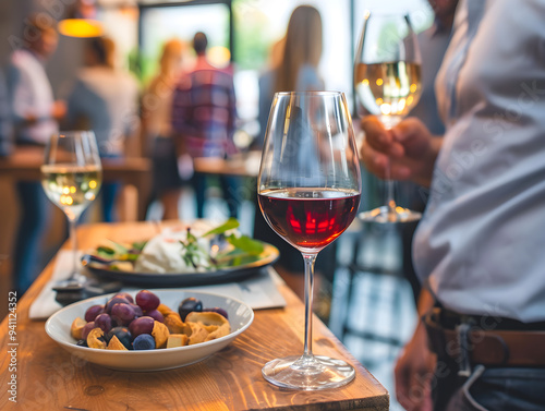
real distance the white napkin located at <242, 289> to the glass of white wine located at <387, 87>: 286 millimeters
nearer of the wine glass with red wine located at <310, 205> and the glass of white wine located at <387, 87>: the wine glass with red wine
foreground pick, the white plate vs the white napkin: the white plate
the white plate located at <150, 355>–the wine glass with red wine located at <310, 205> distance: 167 millimeters
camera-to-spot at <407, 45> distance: 963 millimeters
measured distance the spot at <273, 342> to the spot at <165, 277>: 150 millimeters
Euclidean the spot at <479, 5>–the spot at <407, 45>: 93 millimeters
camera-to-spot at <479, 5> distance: 966 millimeters
